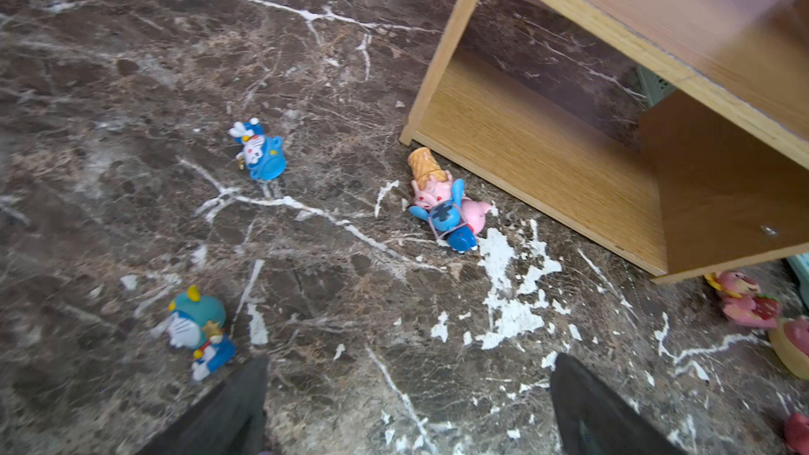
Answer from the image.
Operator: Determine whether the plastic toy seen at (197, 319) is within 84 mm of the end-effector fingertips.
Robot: no
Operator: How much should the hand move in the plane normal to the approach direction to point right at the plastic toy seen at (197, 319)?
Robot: 124 mm left, 47 mm down
